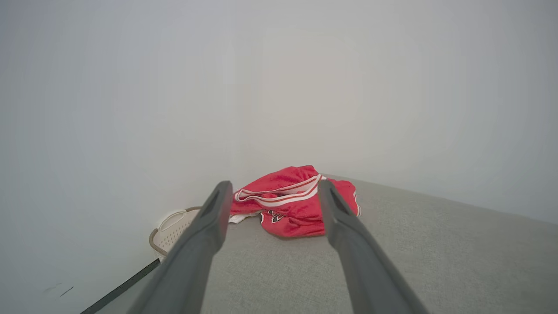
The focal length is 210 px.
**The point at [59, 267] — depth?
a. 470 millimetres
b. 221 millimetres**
a

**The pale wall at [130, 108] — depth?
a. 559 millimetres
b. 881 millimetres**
a

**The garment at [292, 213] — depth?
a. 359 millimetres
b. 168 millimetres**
a

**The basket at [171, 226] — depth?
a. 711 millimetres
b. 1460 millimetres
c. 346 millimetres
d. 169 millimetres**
a

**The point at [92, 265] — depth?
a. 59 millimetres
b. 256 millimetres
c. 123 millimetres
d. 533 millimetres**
d

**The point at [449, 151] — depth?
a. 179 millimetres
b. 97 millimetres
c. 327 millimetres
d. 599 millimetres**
d

